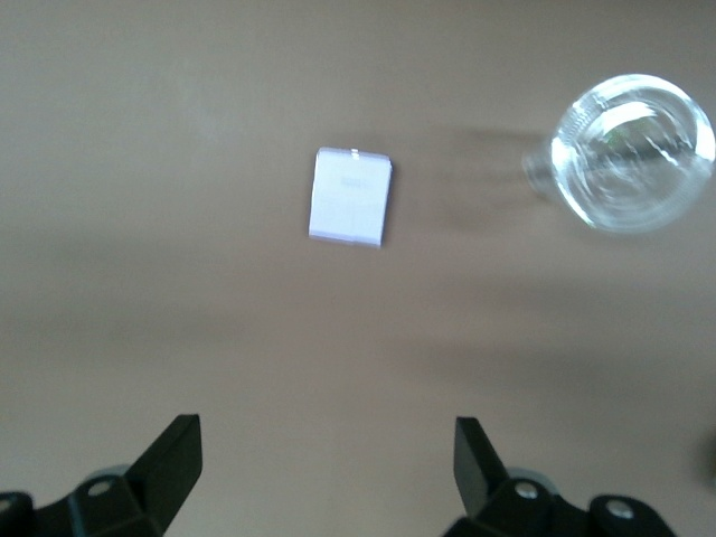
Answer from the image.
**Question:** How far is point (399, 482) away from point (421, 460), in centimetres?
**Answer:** 3.9 centimetres

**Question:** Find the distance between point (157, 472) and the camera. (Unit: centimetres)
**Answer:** 11.7 centimetres

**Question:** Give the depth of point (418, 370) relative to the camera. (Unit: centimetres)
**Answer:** 48.3 centimetres

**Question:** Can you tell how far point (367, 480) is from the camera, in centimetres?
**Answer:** 51.4 centimetres

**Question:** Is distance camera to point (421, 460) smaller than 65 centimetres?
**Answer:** Yes

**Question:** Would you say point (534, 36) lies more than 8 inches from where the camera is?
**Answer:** Yes

